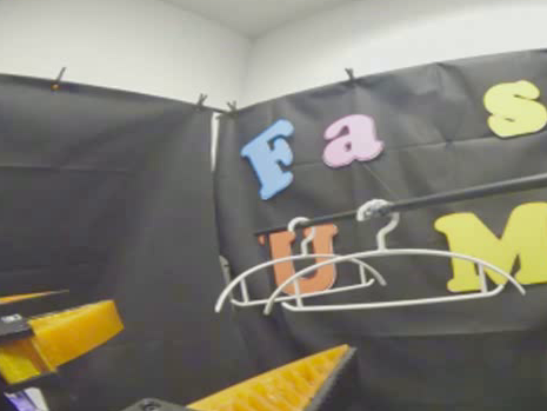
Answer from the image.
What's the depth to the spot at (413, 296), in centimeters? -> 101.9 cm.
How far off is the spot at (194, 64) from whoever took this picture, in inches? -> It's about 65.2 in away.
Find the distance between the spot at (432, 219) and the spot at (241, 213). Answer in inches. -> roughly 29.7 in
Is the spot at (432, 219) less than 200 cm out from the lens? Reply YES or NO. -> YES
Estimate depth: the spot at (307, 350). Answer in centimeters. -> 116.7 cm, roughly.
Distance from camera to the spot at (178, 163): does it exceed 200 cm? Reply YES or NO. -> NO
